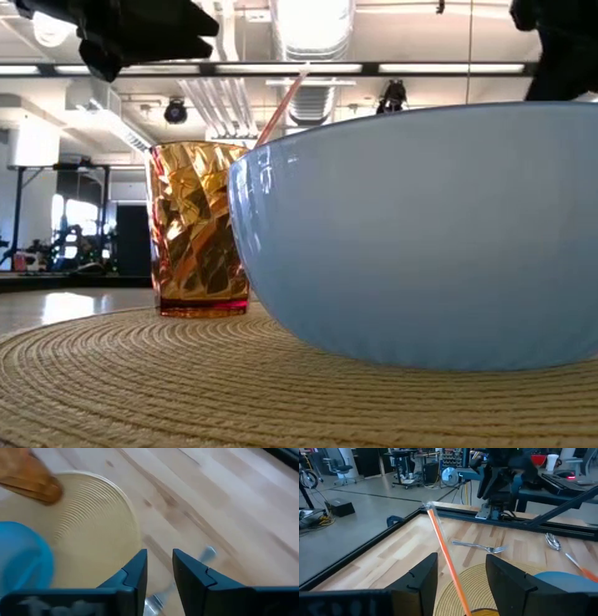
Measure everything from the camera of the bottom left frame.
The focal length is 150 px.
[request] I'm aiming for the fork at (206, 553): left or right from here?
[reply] right
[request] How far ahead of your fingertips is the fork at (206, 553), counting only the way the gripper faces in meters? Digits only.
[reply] 0.151
